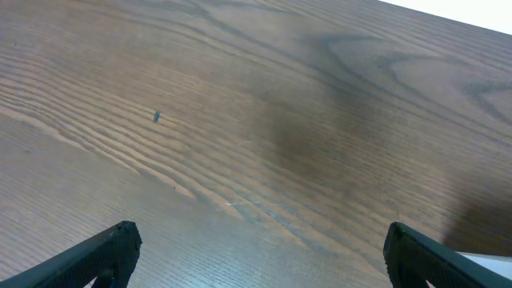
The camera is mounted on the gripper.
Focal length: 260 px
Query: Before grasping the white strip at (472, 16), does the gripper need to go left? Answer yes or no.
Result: No.
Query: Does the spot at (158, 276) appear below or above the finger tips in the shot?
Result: Below.
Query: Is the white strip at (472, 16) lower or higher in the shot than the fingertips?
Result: Higher.
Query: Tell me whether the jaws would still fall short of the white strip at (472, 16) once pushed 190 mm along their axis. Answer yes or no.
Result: Yes.
